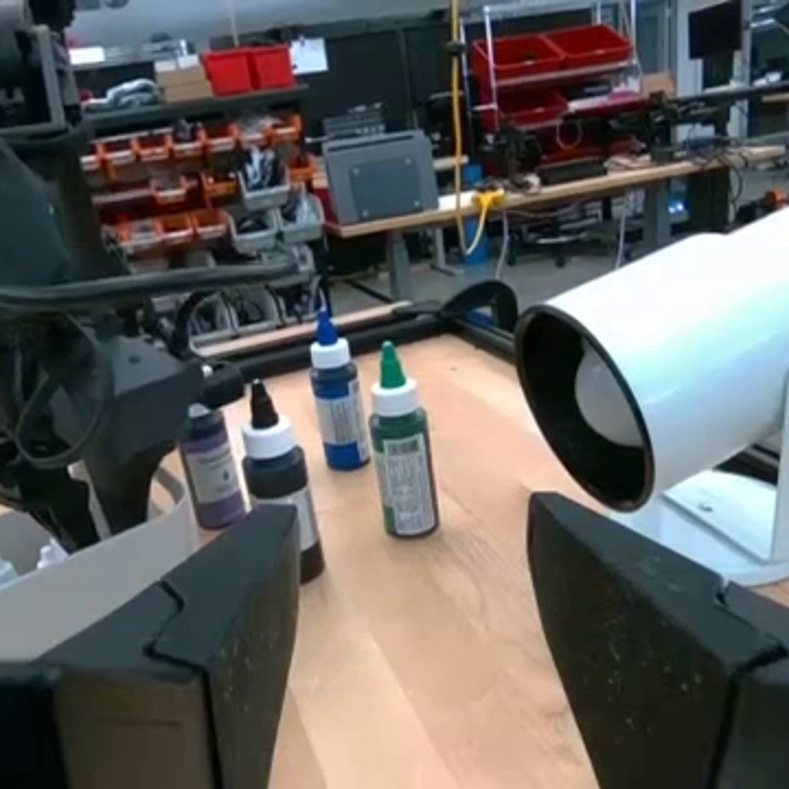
**If the blue bottle at <332, 362> stays put and the purple bottle at <204, 448> is nudged sideways toward it, is the purple bottle at <204, 448> nudged left or right?**
right

**The gripper is over the blue bottle at <332, 362> and must go to the purple bottle at <204, 448>. Which way across the image should it move, right or left?**
left

